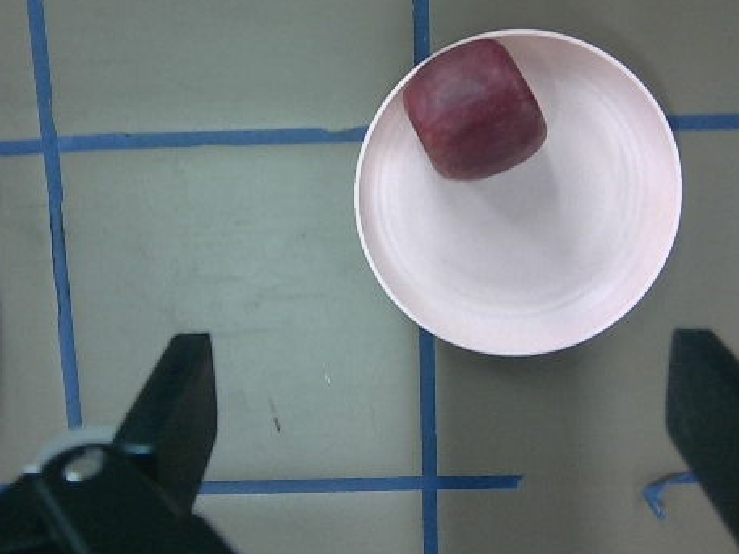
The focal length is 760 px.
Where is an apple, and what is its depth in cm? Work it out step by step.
Pixel: (474, 105)
Endpoints: (443, 52), (503, 170)
Size in the image = √((503 - 443)² + (170 - 52)²) = 132 px
Physical size ≈ 7.3 cm
Distance from the camera = focal length × physical size / size in the image = 760 × 7.3 / 132 = 42.0 cm
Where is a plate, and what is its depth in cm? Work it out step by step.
Pixel: (534, 265)
Endpoints: (354, 192), (681, 192)
Size in the image = 681 - 354 = 327 px
Physical size ≈ 19.7 cm
Distance from the camera = focal length × physical size / size in the image = 760 × 19.7 / 327 = 45.8 cm
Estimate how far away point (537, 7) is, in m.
0.465
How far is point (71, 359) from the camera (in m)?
0.504
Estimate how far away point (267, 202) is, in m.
0.486
